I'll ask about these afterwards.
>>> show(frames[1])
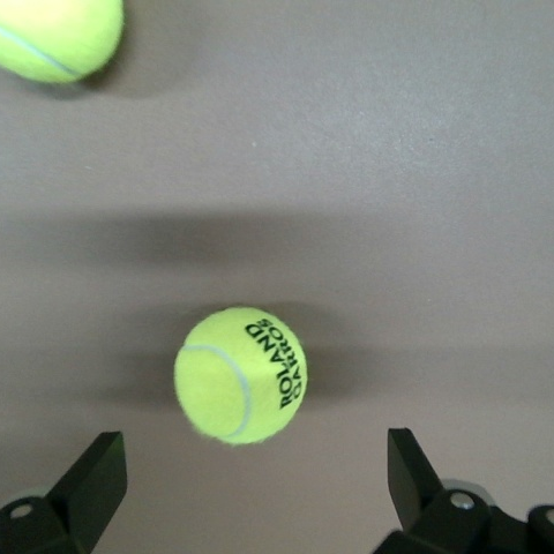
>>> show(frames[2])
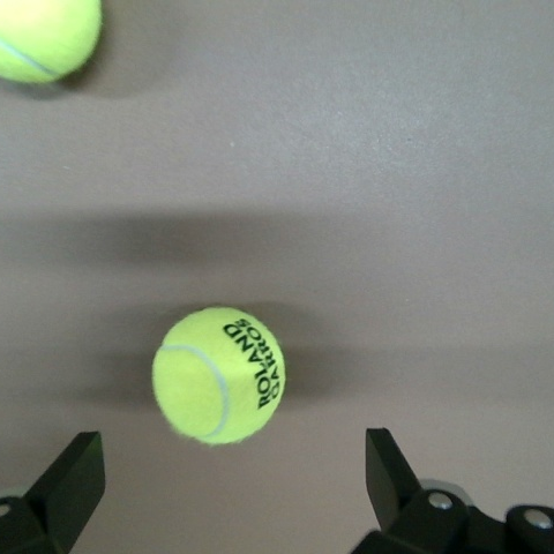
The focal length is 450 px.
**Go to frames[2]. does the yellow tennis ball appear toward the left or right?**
left

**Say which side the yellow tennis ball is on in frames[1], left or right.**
left

